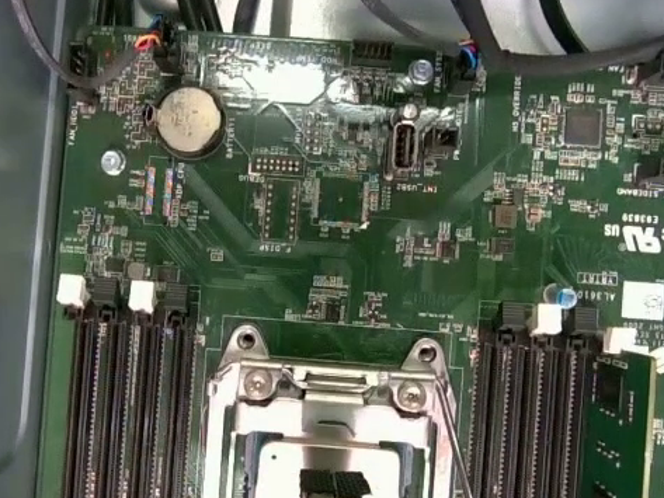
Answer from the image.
The estimated depth of the cpu at (392, 472) from the camera is 6 inches.
The z-distance from the camera to the green motherboard at (319, 194) is 7 inches.
The depth of the spot at pixel (614, 448) is 6 inches.
From the viewpoint of this photo, the spot at pixel (649, 277) is 7 inches away.
